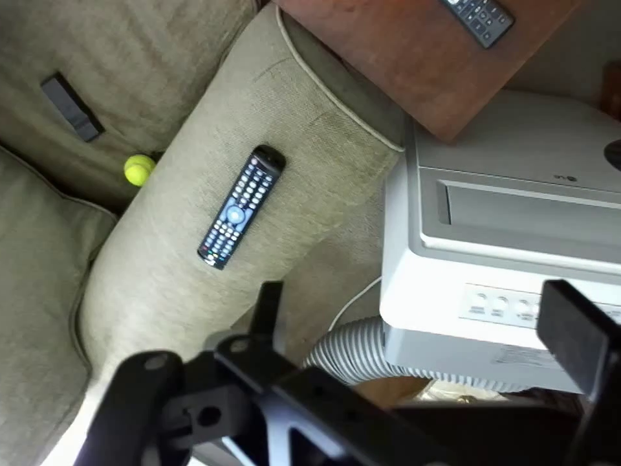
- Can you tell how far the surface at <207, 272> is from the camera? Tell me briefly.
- Seen from the camera, the surface at <207, 272> lies at a depth of 745 mm.
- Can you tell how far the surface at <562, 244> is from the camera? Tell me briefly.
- Seen from the camera, the surface at <562, 244> lies at a depth of 568 mm.
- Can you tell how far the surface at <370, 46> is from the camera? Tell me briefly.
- Seen from the camera, the surface at <370, 46> lies at a depth of 685 mm.
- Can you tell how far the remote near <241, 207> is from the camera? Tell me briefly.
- Seen from the camera, the remote near <241, 207> lies at a depth of 661 mm.
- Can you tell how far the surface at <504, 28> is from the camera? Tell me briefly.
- Seen from the camera, the surface at <504, 28> lies at a depth of 638 mm.
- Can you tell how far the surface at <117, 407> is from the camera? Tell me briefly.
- Seen from the camera, the surface at <117, 407> lies at a depth of 93 mm.
